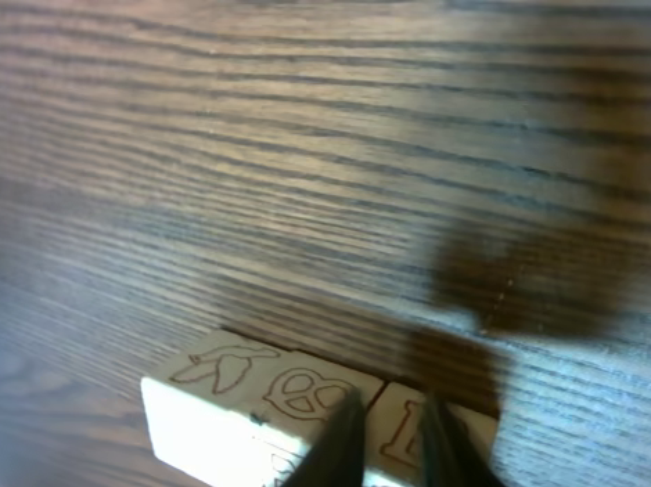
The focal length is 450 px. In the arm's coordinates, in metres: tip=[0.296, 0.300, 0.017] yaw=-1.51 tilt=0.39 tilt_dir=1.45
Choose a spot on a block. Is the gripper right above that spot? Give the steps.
Block: pixel (396, 410)
Where the gripper would land: (427, 351)
Offset right in the image: about -0.004 m
Offset up in the image: about -0.012 m
Image right, in the arm's axes = (cos(yaw), sin(yaw)) = (cos(-1.51), sin(-1.51)) = (0.061, -0.998)
Image up, in the arm's axes = (-sin(yaw), cos(yaw)) = (0.998, 0.061)
Move = offset right * image right + offset up * image up = -0.004 * (0.061, -0.998) + (-0.012) * (0.998, 0.061) = (-0.012, 0.003) m
Target = tip + move = (0.296, 0.300) + (-0.012, 0.003) = (0.284, 0.303) m
Distance to move = sqrt((-0.012)^2 + 0.003^2) = 0.012 m
Lined up (within 0.02 m)? 0.012 < 0.02, so yes
